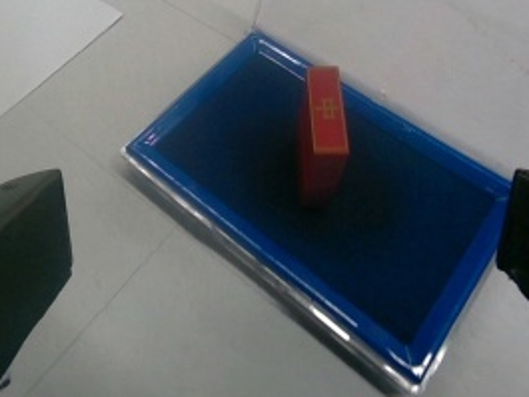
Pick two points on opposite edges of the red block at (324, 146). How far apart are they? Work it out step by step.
Real size ≈ 4.7 cm
Opposite edges: (324, 66), (324, 202)
Size in pixels = 202 - 66 = 136 px
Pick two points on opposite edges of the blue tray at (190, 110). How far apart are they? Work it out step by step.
Real size ≈ 8.3 cm
Opposite edges: (265, 277), (402, 119)
Size in pixels = √((402 - 265)² + (277 - 119)²) = 209 px
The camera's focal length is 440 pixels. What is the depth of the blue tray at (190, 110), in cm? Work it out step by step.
Depth = focal length · real size / size in pixels = 440 · 8.3 / 209 = 17.5 cm
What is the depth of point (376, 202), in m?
0.161
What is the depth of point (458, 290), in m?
0.145
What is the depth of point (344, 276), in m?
0.149
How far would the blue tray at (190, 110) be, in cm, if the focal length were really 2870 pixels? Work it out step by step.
Depth = focal length · real size / size in pixels = 2870 · 8.3 / 209 = 114.0 cm
